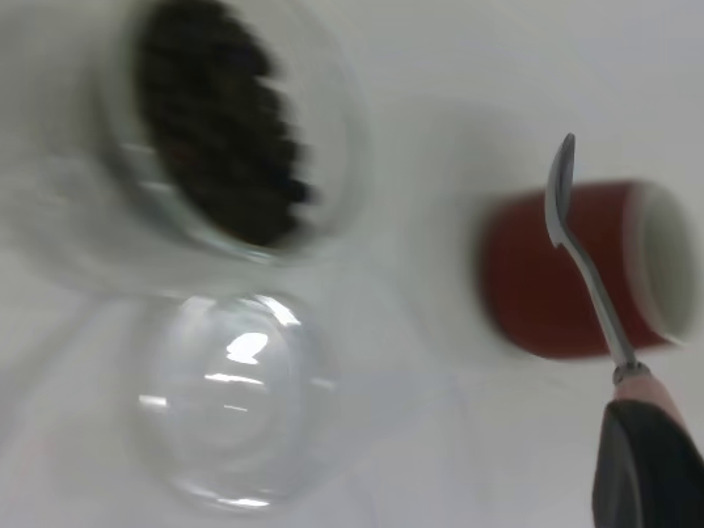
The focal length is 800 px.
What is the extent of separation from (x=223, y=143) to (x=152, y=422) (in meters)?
0.107

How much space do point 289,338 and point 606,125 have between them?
0.338m

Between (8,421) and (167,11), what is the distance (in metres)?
0.134

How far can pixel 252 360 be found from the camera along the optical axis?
32.1cm

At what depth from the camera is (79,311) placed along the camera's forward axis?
27.5 cm

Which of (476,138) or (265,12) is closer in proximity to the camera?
(265,12)

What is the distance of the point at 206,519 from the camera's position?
0.981 feet

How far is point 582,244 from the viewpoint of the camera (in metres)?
0.372

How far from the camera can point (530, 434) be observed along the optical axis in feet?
1.474

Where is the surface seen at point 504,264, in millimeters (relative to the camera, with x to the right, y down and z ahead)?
(76, 0, 401)

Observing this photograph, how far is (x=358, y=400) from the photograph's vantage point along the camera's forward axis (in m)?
0.360

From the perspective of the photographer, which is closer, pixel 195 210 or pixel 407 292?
pixel 195 210

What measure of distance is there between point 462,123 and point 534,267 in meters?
0.101

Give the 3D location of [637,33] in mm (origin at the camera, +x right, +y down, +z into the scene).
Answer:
(226, -183, 636)

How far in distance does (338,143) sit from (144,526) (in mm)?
184

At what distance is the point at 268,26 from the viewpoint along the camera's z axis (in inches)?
10.73

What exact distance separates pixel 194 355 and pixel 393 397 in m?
0.112

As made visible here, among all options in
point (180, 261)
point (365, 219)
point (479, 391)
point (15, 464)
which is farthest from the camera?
point (479, 391)

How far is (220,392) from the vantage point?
0.308m

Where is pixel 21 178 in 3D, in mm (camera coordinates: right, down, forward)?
(-107, -28, 268)

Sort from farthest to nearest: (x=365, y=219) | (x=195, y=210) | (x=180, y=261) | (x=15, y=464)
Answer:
(x=365, y=219)
(x=180, y=261)
(x=15, y=464)
(x=195, y=210)

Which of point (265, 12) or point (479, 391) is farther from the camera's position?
point (479, 391)

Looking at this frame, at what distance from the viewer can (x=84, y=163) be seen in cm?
28.3
